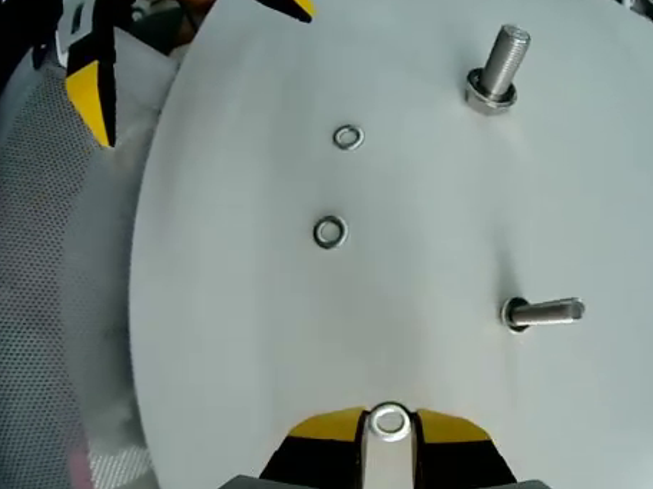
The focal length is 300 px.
Does pixel <229, 458> sit beyond the 7 centimeters mark from the camera?
=> Yes.
what depth is pixel <394, 466> at
Tell me briefly.
=> Pixel <394, 466> has a depth from the camera of 12.5 centimeters.
How far away from the viewer does the washer at pixel <390, 423> sit? Tell me briefly.
=> The z-distance from the camera to the washer at pixel <390, 423> is 10.7 centimeters.
Calculate the distance from pixel <153, 129> to the washer at pixel <390, 423>. Tell me briefly.
=> The vector from pixel <153, 129> to the washer at pixel <390, 423> has a length of 28.0 centimeters.
Pixel <195, 222> — depth? Tell me briefly.
=> Pixel <195, 222> has a depth from the camera of 18.4 centimeters.
